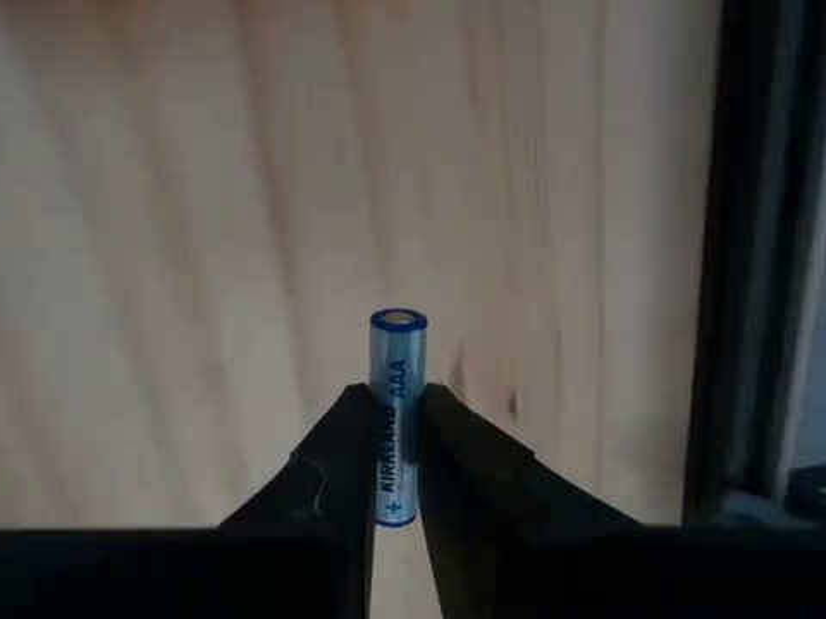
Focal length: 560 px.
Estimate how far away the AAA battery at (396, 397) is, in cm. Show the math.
Physical size ≈ 4.1 cm
Edges: (393, 527), (399, 308)
Apparent size = √((399 - 393)² + (527 - 308)²) = 219 px
Distance = focal length · physical size / apparent size = 560 · 4.1 / 219 = 10.5 cm
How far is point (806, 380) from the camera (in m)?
0.191
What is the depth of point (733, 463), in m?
0.184
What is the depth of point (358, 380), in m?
0.181
